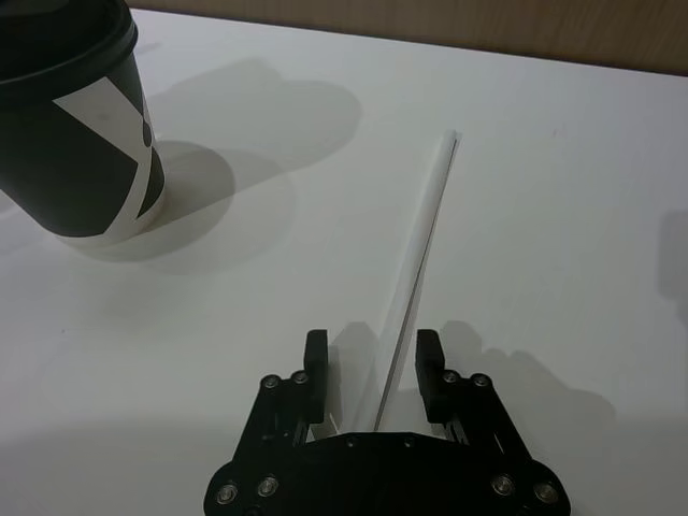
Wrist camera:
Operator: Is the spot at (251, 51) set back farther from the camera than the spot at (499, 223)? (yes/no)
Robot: Yes.
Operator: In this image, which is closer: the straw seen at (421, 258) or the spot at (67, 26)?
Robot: The spot at (67, 26).
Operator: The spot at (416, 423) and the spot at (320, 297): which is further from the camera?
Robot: The spot at (320, 297).
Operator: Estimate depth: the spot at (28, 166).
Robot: 16.0 centimeters.
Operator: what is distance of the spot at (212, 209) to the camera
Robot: 23.1 centimeters.
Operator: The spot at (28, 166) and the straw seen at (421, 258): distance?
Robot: 17.2 centimeters.
